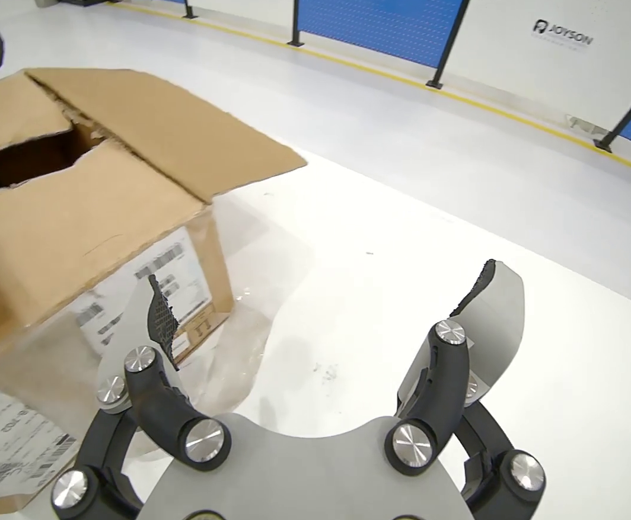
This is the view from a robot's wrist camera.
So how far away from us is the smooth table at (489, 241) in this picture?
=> 0.409 m, roughly.
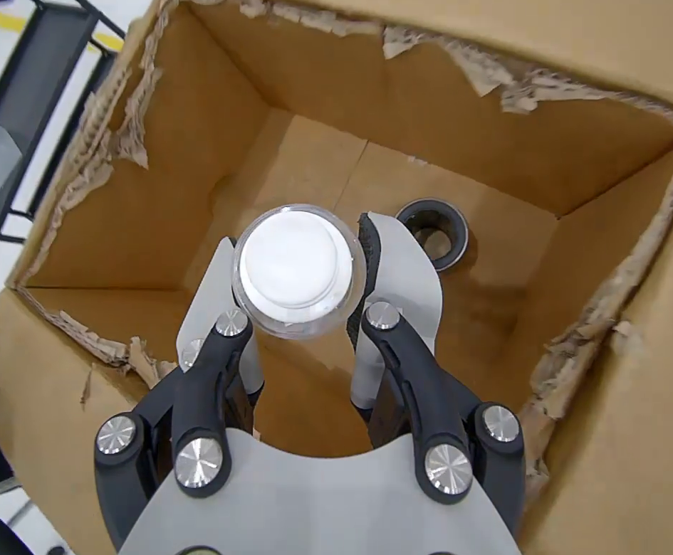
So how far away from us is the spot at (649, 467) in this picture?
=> 0.123 m, roughly.
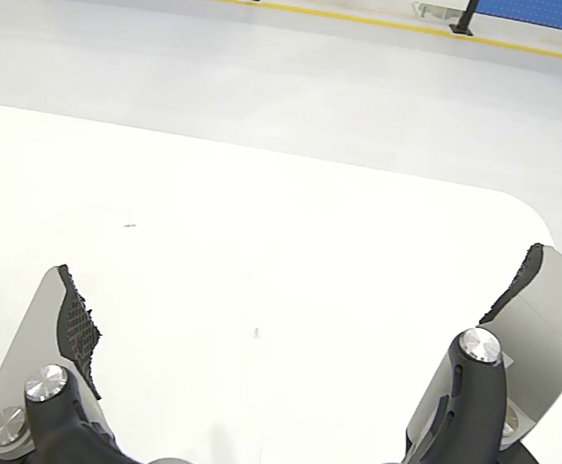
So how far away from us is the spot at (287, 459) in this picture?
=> 0.257 m, roughly.
